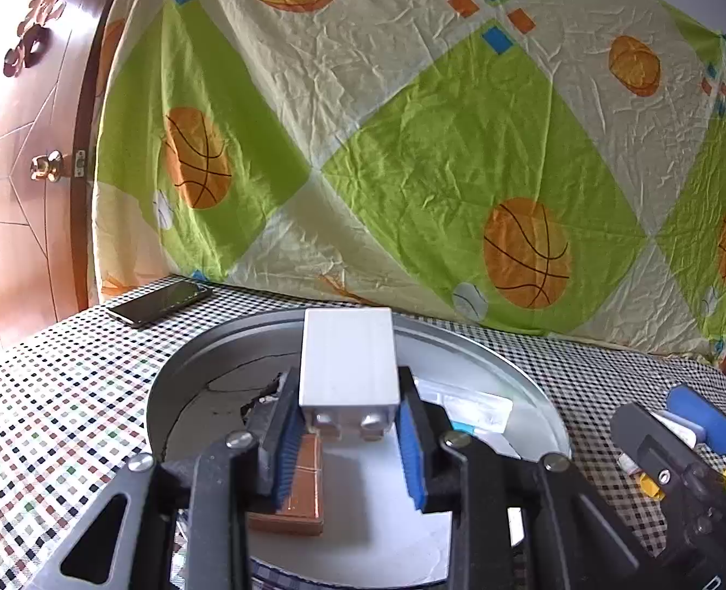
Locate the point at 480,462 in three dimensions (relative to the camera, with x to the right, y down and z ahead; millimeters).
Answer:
(29, 40, 70)

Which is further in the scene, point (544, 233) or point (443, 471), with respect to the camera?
point (544, 233)

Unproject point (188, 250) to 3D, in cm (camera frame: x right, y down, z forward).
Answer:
(-28.0, -7.1, 48.0)

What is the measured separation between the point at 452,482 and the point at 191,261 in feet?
1.719

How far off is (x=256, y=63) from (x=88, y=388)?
0.467 m

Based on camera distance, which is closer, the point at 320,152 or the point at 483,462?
the point at 483,462

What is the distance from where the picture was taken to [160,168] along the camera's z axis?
439 millimetres

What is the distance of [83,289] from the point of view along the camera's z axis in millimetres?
508

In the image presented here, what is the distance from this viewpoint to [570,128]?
0.365 meters

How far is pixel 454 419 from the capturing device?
0.219 meters

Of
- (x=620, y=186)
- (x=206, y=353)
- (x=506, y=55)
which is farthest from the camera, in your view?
(x=620, y=186)

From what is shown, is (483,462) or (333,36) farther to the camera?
(333,36)

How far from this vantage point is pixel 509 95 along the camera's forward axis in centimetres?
36.4

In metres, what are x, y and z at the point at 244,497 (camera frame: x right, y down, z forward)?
(-0.028, 0.048, 0.064)

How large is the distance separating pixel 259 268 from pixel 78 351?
291 millimetres

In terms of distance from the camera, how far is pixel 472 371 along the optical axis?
0.288 metres

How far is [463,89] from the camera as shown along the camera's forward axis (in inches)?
14.54

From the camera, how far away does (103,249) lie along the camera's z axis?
462mm

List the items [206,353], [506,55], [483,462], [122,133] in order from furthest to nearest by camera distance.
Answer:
[122,133], [506,55], [206,353], [483,462]

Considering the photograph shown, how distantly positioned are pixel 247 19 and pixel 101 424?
21.46 inches

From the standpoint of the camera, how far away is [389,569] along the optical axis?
0.433ft

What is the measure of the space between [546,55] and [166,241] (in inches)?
26.55

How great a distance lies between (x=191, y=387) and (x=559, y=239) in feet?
1.583
